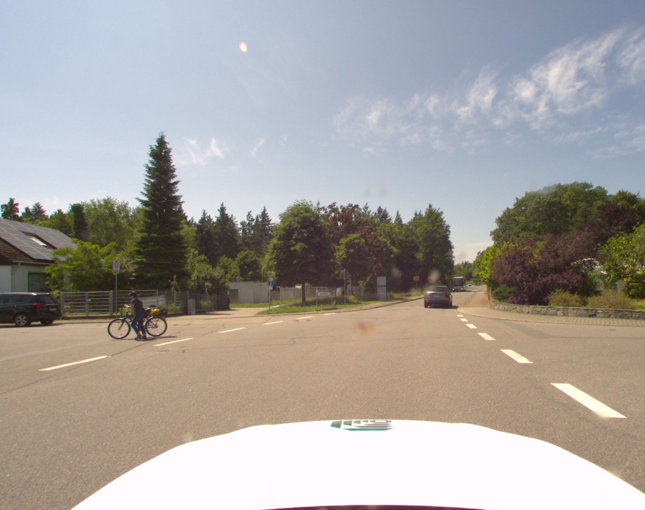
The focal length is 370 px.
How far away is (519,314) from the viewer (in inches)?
690

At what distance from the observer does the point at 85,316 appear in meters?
22.6

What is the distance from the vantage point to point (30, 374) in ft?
24.8

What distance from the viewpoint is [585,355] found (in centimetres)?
706

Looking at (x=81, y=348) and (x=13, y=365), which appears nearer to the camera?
(x=13, y=365)

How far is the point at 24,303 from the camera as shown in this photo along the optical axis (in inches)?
760

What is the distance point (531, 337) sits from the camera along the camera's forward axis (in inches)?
378

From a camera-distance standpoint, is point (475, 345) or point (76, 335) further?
point (76, 335)

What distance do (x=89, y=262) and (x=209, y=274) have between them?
10407 millimetres

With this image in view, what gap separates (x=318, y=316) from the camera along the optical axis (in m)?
20.2

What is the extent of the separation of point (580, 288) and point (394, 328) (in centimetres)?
1611

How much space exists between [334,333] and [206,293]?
84.3 feet

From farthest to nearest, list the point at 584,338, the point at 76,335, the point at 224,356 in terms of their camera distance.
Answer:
the point at 76,335, the point at 584,338, the point at 224,356

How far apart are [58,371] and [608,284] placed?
90.6ft

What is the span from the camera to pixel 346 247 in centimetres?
3905

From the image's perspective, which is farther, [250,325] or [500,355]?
[250,325]

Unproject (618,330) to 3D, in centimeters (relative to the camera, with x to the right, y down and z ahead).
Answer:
(923, 230, 1073)

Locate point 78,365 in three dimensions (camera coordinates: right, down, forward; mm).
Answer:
(-5075, 2303, 8241)

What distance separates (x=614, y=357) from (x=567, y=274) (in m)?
13.4

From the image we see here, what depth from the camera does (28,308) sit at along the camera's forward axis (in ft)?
63.0

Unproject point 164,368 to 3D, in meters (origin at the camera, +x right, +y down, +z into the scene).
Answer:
(-2.99, 2.18, 7.38)

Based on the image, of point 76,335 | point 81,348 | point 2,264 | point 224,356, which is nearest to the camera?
point 224,356

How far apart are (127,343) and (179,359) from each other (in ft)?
12.8
